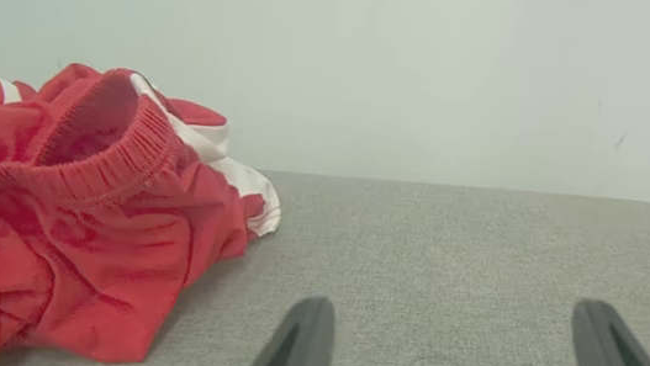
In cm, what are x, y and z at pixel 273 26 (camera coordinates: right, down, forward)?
(-4.7, -15.2, 65.0)

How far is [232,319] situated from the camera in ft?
0.973

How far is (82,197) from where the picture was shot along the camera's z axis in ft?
0.793

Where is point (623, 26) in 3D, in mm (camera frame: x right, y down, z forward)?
(297, -159, 591)

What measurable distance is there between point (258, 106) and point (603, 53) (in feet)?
1.188

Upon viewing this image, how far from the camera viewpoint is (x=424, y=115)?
0.654 metres

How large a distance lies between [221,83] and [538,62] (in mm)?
328

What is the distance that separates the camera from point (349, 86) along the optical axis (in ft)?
2.158

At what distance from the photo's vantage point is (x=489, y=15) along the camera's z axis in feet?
2.003

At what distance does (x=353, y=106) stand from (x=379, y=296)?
14.95 inches

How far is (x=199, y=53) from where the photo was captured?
0.673 meters

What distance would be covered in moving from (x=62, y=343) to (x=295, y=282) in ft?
0.370

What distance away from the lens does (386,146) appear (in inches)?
26.44

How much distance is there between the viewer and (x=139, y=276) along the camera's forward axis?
0.903 feet

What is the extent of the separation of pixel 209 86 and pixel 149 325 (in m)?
0.441

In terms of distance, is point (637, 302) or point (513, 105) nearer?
point (637, 302)

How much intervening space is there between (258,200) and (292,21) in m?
0.338

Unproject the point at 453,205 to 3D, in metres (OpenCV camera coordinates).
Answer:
(0.092, 0.015, 0.428)

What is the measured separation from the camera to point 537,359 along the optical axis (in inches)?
10.18

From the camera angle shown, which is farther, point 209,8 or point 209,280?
point 209,8

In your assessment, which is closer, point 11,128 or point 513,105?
point 11,128
